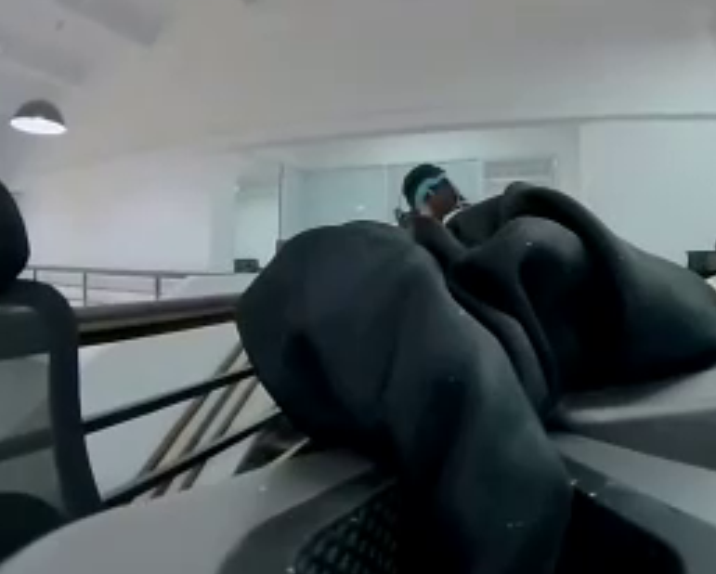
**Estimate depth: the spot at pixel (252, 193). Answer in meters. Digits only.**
4.87

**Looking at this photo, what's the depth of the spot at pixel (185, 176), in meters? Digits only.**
4.05

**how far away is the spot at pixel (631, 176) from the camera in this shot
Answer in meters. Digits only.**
2.44

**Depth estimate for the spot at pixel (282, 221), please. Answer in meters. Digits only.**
4.97

